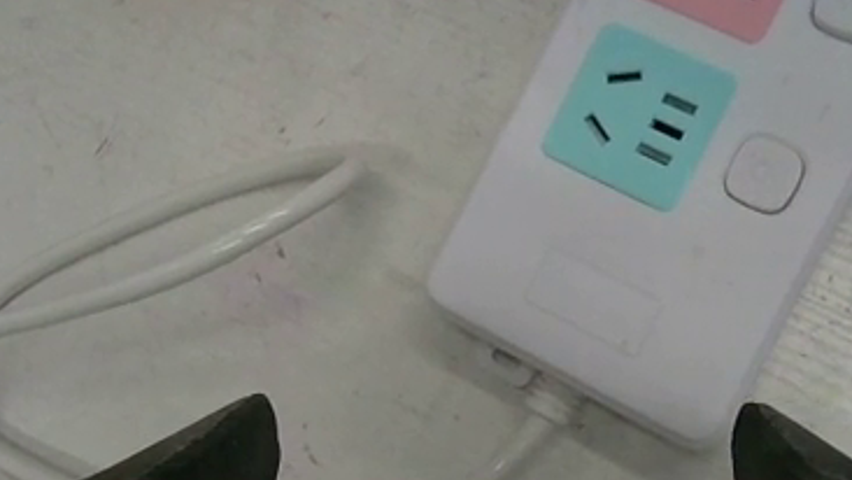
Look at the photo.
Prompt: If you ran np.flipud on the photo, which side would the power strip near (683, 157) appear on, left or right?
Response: Right

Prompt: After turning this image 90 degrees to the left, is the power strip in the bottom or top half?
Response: Top

